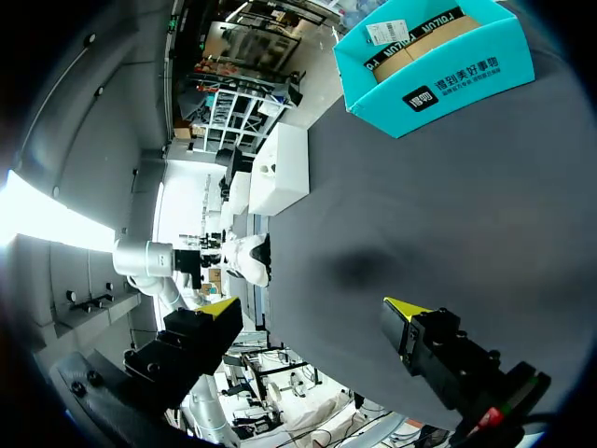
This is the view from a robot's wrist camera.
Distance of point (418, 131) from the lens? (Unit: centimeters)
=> 34.6 cm, roughly.
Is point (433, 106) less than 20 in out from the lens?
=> yes
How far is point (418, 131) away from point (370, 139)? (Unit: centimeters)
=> The distance is about 14.9 cm.
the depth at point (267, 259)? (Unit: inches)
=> I'd estimate 13.6 in.
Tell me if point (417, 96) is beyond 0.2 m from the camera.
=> yes
